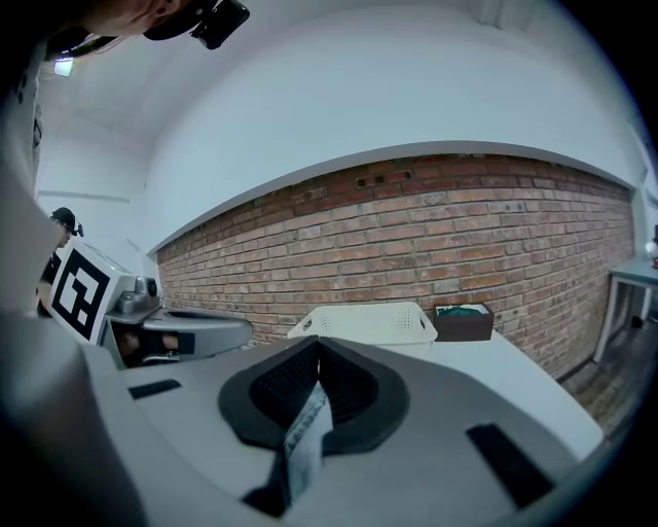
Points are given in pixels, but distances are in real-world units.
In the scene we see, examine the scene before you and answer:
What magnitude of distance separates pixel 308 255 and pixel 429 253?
49.4 cm

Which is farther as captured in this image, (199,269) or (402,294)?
(199,269)

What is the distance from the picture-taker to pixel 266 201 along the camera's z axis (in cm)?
73.3

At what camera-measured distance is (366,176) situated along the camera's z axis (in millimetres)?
576

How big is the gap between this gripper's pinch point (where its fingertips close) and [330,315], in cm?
49.0

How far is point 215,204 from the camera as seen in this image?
2.191 feet

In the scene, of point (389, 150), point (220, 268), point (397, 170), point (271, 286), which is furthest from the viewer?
point (220, 268)

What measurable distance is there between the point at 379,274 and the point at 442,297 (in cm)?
27.2

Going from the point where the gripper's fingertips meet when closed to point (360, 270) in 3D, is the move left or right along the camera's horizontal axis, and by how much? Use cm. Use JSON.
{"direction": "right", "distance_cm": 14.9}

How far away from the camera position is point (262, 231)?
0.753 m

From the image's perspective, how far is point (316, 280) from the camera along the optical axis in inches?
26.75

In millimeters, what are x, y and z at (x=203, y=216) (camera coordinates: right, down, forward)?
(-710, -270, 748)

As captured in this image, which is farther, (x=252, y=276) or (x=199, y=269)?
(x=199, y=269)

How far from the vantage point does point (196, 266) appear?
97.6 cm

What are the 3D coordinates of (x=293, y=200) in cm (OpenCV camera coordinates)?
(-14.7, -29.3, 68.6)

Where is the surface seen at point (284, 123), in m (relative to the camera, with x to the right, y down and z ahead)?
(-0.172, -0.591, 0.512)

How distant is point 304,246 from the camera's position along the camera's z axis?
2.251ft

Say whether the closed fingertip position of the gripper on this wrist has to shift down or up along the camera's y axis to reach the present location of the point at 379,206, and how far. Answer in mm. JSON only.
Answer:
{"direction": "up", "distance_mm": 276}

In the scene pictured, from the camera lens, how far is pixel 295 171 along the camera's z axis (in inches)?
20.78

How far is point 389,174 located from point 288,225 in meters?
0.491

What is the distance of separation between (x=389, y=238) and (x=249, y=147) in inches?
29.01

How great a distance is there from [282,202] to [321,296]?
482 mm

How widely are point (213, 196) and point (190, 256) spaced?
0.654m

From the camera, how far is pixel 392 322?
50.2 centimetres

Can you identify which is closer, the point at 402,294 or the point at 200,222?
the point at 402,294

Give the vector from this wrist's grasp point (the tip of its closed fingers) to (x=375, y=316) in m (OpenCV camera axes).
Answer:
(0.187, 0.137, 0.414)

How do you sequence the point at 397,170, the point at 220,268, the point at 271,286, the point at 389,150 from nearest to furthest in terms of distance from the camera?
the point at 389,150, the point at 397,170, the point at 271,286, the point at 220,268
